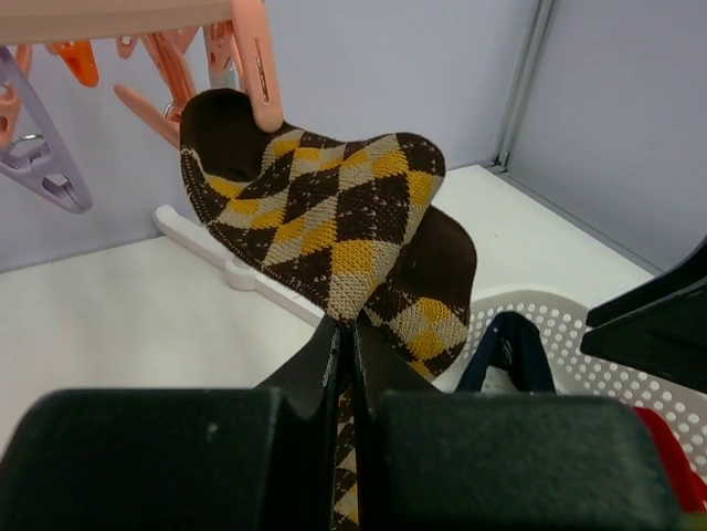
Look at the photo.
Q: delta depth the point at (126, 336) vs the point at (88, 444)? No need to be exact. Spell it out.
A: forty-four centimetres
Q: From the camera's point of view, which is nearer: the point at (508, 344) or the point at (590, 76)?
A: the point at (508, 344)
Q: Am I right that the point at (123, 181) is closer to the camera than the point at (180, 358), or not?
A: nope
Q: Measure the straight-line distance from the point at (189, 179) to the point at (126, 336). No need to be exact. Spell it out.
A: thirty-eight centimetres
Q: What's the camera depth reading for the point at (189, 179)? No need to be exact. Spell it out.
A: sixteen centimetres
